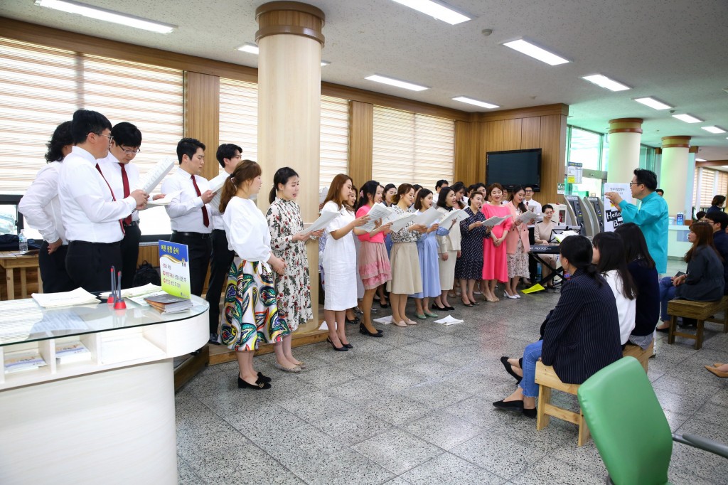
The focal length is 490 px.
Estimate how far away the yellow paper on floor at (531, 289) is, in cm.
759.8
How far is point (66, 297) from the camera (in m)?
2.125
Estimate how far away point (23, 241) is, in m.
4.930
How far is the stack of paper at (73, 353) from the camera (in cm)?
181.5
